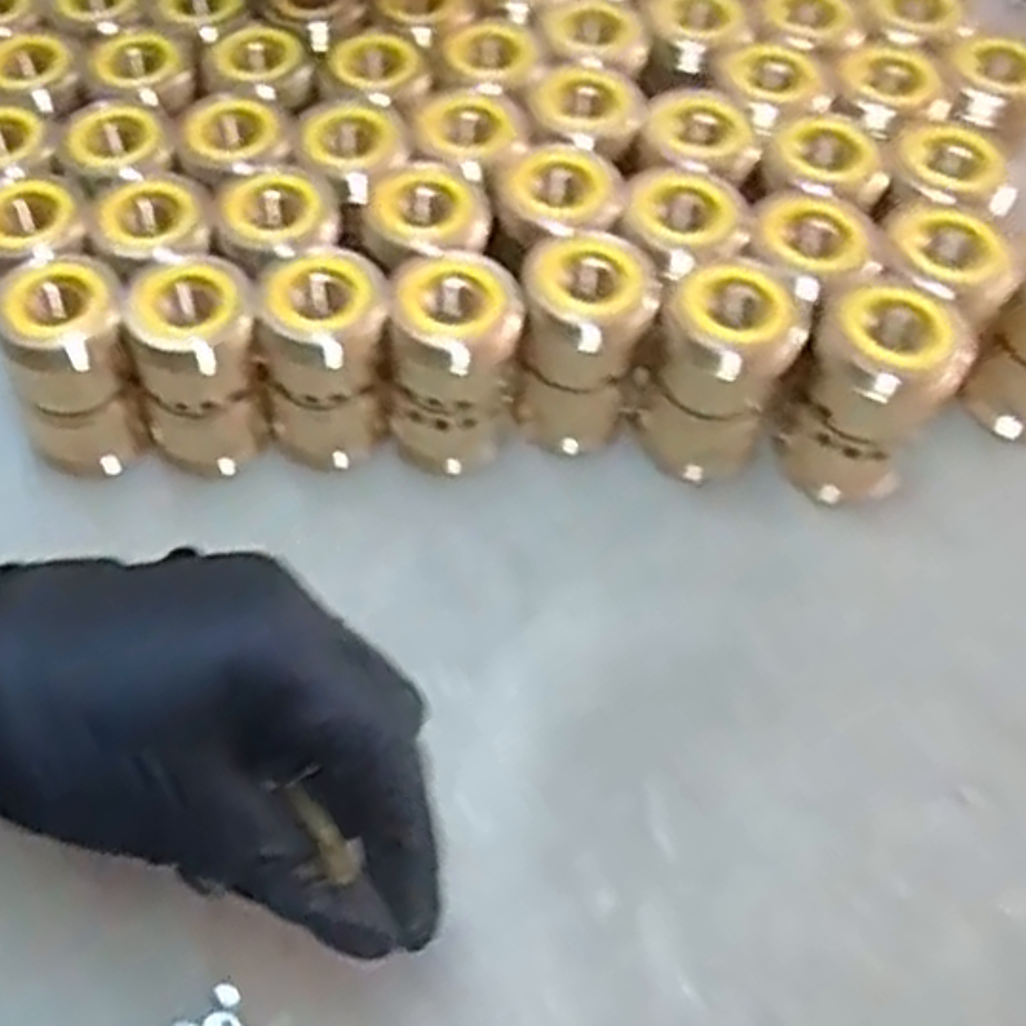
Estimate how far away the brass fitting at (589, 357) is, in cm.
41.9
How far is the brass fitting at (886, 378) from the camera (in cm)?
40.5
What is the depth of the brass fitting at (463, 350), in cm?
41.7
